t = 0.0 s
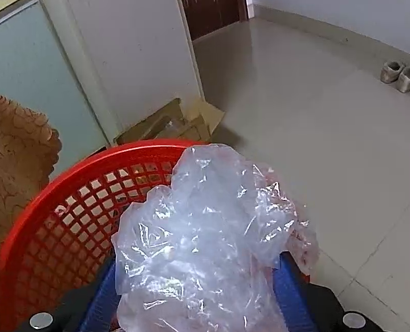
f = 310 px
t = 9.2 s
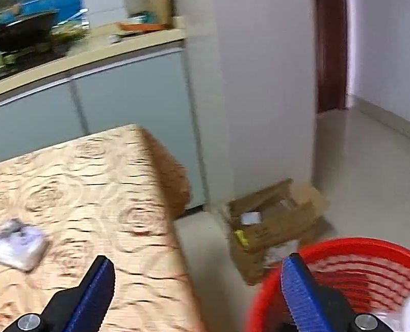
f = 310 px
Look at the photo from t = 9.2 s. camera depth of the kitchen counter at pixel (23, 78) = 0.8 metres
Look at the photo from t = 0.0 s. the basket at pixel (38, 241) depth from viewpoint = 0.2 metres
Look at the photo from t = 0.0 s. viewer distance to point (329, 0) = 1.6 metres
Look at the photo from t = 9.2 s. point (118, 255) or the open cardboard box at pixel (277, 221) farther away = the open cardboard box at pixel (277, 221)
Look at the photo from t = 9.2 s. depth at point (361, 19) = 1.8 metres
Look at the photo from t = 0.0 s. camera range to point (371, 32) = 1.5 metres
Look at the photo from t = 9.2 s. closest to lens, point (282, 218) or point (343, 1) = point (282, 218)
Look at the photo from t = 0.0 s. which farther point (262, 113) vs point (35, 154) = point (262, 113)
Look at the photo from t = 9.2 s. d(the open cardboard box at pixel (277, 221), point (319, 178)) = 0.6 metres
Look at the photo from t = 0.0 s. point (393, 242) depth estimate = 0.8 metres
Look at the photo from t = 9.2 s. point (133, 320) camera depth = 0.2 metres
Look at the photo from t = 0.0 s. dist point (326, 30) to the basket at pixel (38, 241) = 1.9 metres
